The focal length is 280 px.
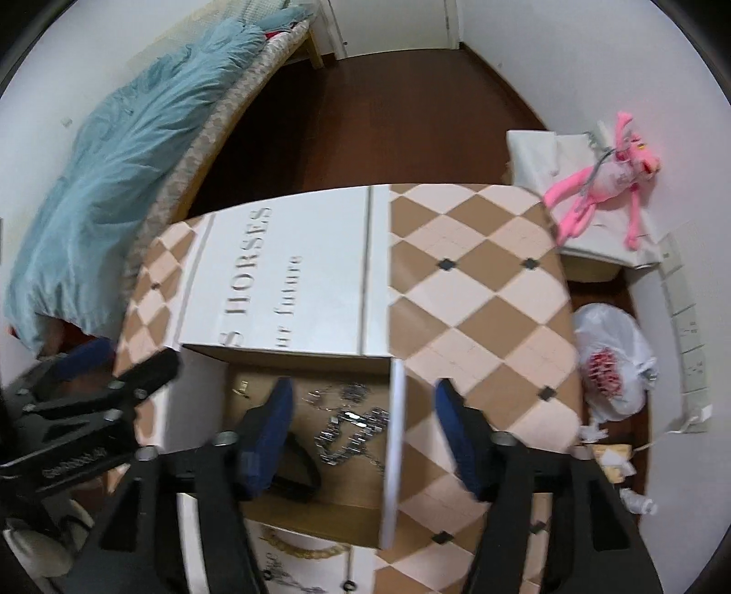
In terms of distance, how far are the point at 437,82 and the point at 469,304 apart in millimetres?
1598

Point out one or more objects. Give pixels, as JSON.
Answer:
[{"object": "silver chain", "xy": [351, 425]}]

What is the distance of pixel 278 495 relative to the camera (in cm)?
19.5

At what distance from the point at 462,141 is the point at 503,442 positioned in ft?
3.858

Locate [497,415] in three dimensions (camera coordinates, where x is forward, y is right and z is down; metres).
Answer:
(0.195, 0.107, 0.084)

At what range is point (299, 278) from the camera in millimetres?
276

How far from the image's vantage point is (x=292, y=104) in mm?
1298

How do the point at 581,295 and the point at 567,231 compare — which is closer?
the point at 567,231

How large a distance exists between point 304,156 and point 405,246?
40.64 inches

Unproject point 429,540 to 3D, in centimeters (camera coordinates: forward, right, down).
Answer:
(16.7, 5.4, 18.7)

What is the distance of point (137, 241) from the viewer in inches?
15.45

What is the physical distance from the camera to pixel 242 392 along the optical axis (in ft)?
0.795

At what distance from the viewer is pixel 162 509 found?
0.146 feet

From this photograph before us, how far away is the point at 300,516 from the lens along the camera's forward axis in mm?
159

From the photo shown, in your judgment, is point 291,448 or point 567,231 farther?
point 567,231

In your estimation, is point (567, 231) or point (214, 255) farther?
point (567, 231)

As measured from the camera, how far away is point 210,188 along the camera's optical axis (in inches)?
43.63

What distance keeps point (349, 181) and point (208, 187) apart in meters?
0.728
